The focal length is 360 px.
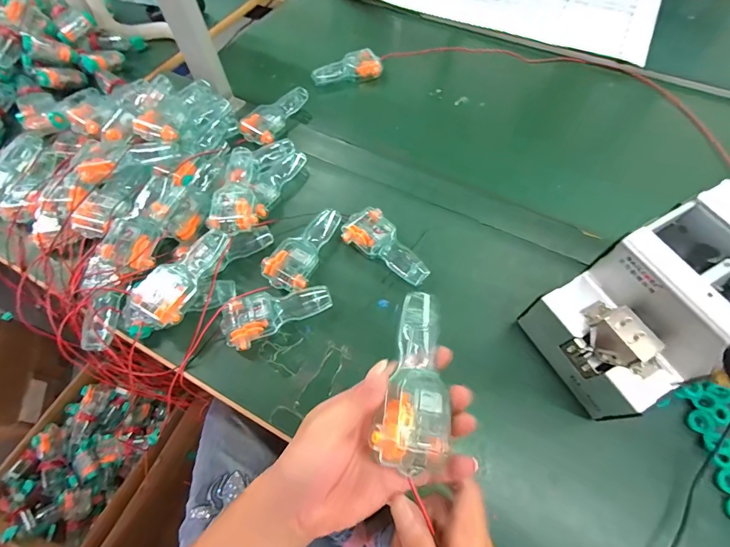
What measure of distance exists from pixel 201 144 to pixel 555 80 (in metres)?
1.087

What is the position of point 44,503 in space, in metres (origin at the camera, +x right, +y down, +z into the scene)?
(-0.697, 0.502, 0.783)

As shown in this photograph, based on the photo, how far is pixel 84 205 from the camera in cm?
43.4

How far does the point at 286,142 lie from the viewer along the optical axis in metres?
0.532

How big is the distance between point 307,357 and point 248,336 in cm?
7.0

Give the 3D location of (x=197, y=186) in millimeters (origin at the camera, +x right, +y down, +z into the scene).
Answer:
(-212, -110, 457)

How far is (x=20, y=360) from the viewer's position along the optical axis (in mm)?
936

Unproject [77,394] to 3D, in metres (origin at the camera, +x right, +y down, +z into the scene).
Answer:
(-0.669, 0.282, 0.836)

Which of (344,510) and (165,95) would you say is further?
(165,95)

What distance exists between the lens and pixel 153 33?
26.86 inches

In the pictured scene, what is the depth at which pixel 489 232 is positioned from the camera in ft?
1.555

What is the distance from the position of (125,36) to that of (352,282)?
66.2 cm

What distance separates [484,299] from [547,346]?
8.9 cm

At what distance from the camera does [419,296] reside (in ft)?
0.944

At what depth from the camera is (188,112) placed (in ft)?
1.632

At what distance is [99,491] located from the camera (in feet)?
2.616

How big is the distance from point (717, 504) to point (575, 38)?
77.3 centimetres

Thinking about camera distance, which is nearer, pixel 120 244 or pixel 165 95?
pixel 120 244

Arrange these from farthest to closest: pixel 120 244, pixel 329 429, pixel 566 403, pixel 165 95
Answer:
pixel 165 95 → pixel 120 244 → pixel 566 403 → pixel 329 429

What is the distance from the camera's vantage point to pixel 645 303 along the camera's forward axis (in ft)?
1.105

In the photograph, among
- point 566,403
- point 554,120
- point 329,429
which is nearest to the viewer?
point 329,429

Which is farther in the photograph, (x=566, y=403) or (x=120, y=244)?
(x=120, y=244)

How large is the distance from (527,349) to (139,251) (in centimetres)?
45.6
